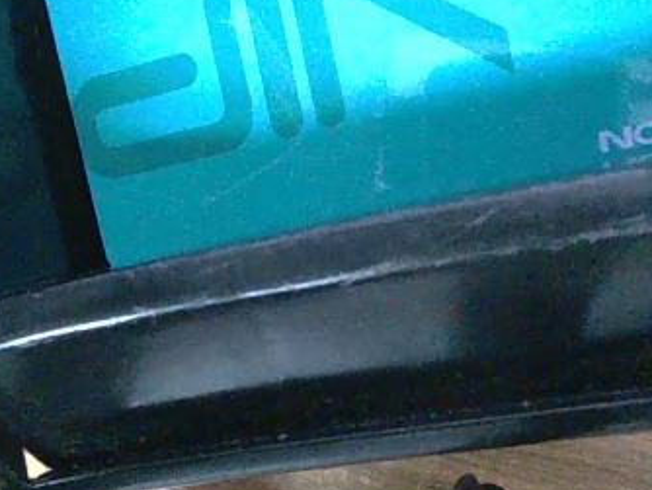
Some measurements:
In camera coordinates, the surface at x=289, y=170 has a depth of 4 in.
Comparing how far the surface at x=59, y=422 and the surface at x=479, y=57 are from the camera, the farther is the surface at x=479, y=57.
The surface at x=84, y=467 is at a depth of 3 in.
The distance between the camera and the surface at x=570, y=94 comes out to 4 in.
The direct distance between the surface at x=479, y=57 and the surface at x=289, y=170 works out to 1 in.
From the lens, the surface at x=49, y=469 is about 3 in away.
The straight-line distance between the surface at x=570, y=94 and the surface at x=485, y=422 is 2 in.
